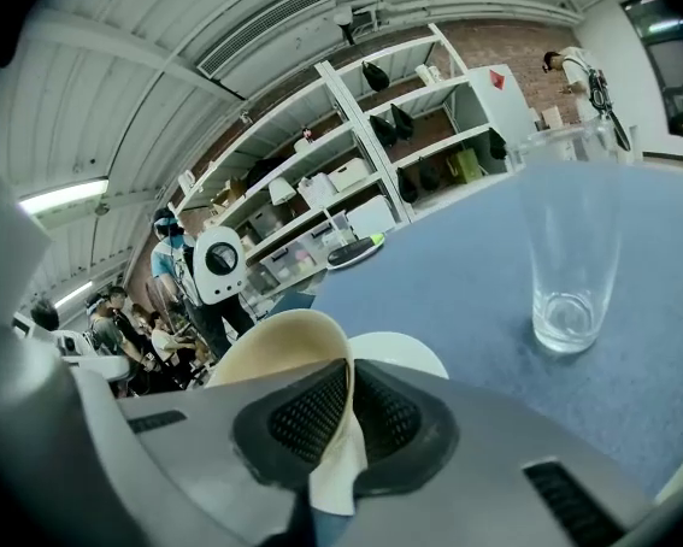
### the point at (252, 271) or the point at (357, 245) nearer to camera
point at (357, 245)

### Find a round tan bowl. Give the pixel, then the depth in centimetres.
(270, 352), 13.0 centimeters

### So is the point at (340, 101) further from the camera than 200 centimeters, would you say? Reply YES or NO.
NO

